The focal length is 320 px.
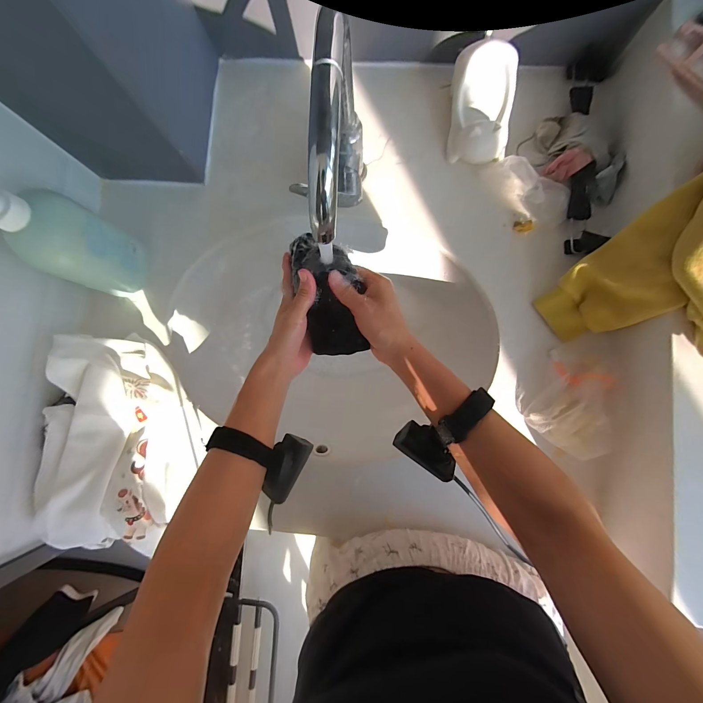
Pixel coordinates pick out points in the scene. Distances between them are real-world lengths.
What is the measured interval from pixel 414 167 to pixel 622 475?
1.623ft

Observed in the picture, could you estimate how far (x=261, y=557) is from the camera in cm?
122.6

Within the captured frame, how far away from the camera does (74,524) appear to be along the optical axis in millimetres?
410

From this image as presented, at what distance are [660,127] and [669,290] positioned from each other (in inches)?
8.37

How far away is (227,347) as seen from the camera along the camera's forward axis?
21.98 inches

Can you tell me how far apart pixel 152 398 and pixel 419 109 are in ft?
1.915

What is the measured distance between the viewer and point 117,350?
0.436 metres

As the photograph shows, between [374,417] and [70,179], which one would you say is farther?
[374,417]

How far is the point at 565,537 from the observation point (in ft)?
0.799

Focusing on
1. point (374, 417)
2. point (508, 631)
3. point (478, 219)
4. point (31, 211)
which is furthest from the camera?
point (374, 417)

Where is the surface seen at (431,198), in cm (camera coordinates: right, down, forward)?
(11.9, -22.6, 46.9)

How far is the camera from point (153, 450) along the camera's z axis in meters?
0.435

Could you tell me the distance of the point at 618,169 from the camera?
0.423 meters

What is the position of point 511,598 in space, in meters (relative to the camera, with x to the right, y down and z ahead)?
(0.162, 0.251, 0.322)

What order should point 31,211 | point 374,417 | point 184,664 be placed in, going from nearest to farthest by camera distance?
point 184,664
point 31,211
point 374,417

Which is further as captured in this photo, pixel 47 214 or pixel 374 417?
pixel 374 417

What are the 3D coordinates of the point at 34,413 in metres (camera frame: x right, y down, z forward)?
(-0.422, 0.082, 0.422)

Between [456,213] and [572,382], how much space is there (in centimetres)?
28.2

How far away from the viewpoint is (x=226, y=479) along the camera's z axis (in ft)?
0.967

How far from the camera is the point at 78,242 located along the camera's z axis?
36.1 centimetres

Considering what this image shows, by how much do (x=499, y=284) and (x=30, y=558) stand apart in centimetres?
74.0

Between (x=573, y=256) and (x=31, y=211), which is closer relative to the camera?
(x=31, y=211)

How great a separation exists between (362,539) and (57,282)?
0.556 m
